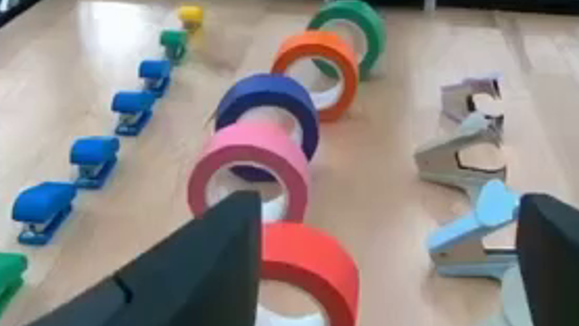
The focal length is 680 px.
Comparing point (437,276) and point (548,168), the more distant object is point (548,168).
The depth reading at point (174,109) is 19 inches.
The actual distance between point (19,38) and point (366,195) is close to 15 inches.
